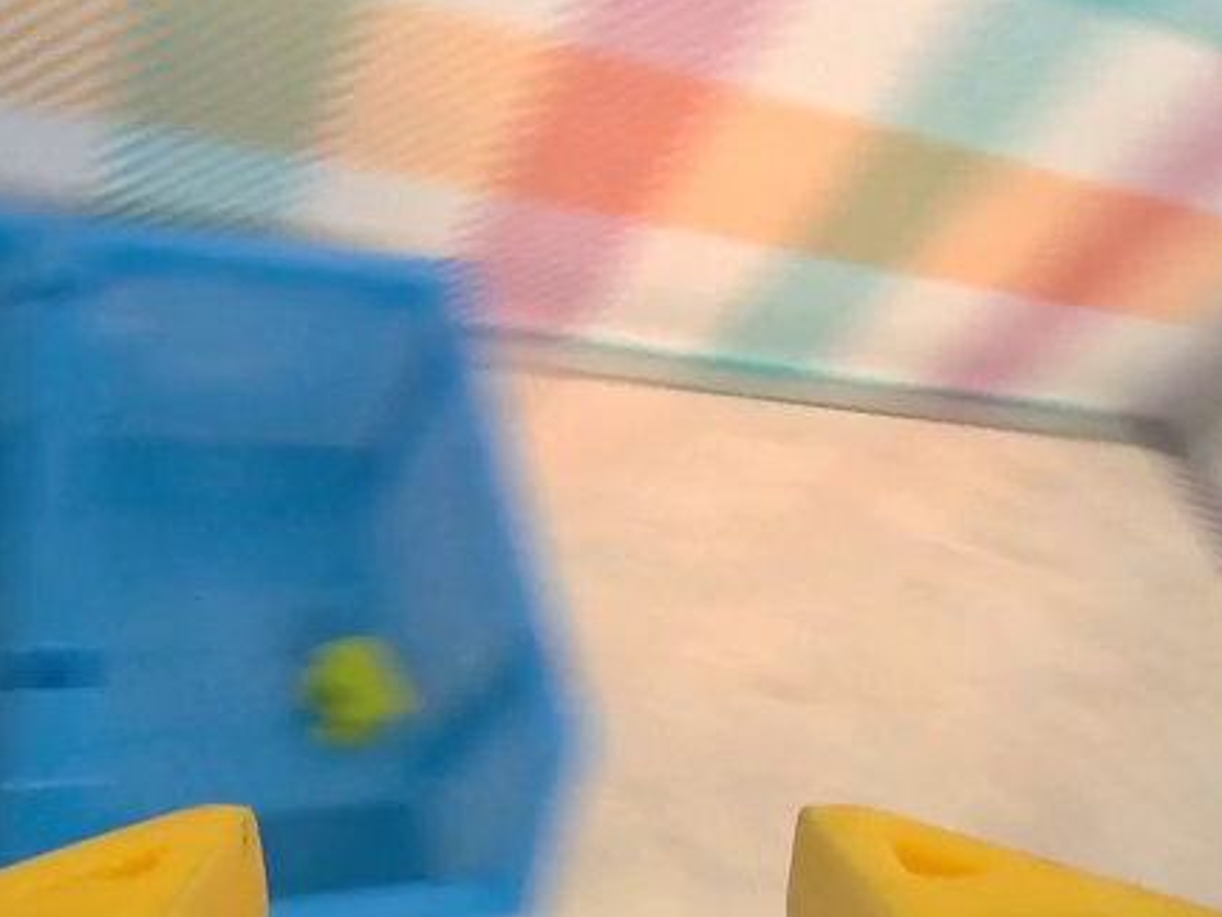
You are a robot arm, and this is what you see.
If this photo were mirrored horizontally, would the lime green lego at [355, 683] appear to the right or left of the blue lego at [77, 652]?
left

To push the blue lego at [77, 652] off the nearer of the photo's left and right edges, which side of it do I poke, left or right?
right

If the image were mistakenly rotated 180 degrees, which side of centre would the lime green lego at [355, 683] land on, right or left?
right

